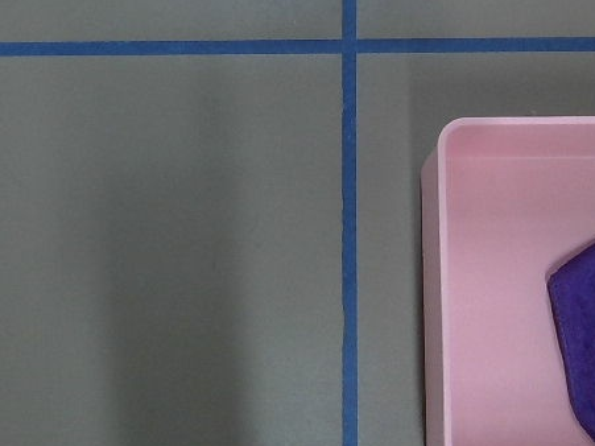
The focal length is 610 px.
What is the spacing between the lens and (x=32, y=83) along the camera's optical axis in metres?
0.43

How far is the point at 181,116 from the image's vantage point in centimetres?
42.5

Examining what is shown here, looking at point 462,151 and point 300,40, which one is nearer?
point 462,151

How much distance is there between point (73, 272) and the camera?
16.80 inches

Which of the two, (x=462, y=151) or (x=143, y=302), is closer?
(x=462, y=151)

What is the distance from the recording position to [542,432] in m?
0.42

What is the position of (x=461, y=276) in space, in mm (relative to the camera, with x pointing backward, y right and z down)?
(-418, 111, 36)

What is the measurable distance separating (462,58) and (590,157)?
110 mm

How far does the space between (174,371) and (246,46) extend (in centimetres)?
23.1

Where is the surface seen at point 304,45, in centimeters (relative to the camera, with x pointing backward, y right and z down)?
(-42.3, 0.5, -12.5)

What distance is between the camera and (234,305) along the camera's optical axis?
1.393 feet

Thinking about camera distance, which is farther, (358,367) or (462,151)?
(358,367)

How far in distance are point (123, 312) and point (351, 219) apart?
0.17 m

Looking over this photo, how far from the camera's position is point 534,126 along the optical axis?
0.32 m

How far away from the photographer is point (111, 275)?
0.43m

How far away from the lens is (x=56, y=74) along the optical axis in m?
0.43

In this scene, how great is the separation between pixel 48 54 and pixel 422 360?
0.34 metres

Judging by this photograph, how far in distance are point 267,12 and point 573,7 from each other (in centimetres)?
21.4

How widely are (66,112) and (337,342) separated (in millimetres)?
248

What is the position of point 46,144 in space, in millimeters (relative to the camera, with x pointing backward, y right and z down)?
(-427, -177, -55)

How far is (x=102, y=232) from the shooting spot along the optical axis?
16.77 inches
